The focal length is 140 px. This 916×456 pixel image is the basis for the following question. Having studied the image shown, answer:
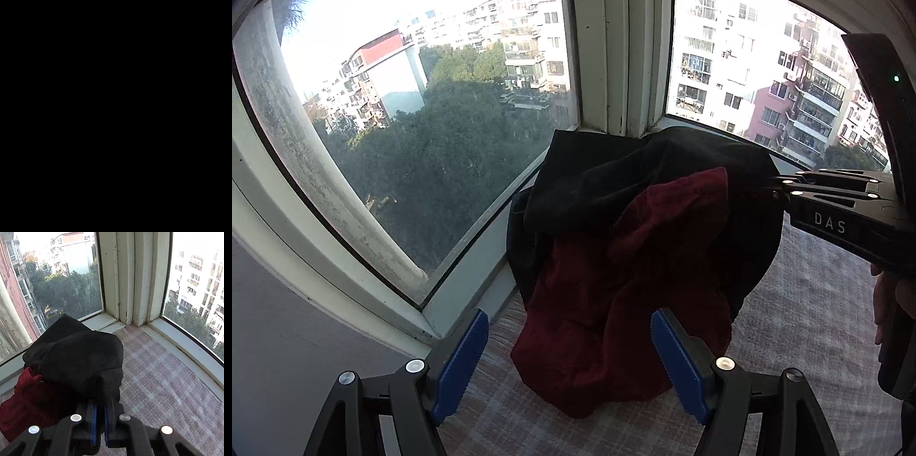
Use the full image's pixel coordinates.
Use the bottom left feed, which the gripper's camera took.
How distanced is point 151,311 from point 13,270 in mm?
320

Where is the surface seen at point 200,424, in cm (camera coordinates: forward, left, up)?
(18.6, -17.0, -14.2)

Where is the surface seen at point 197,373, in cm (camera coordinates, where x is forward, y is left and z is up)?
(26.4, -19.4, -6.0)

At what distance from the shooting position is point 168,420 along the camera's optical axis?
202mm

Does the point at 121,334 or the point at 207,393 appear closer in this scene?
the point at 207,393

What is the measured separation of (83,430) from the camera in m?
0.062

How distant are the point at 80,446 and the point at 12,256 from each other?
10.92 inches

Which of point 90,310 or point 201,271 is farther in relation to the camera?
point 90,310

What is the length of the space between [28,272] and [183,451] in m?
0.304

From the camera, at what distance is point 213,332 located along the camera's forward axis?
260 mm

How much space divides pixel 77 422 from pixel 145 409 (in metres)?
0.189

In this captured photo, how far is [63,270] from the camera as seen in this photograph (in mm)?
238

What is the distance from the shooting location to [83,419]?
67 mm

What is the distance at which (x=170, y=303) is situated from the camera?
32.8 centimetres

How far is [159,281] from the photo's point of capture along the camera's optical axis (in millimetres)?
278

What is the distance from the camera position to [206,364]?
0.261 meters

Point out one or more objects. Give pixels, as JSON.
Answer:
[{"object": "black garment", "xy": [82, 362]}]

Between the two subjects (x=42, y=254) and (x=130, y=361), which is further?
(x=130, y=361)
